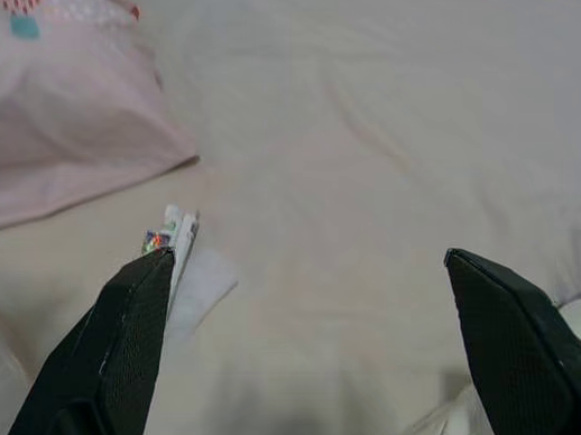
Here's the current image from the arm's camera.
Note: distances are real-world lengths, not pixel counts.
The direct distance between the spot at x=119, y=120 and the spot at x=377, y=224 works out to two hundred fifty-seven millimetres.
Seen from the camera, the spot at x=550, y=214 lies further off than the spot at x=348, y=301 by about fifty-eight millimetres.
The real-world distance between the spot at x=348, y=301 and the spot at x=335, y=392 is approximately seventy-five millimetres.
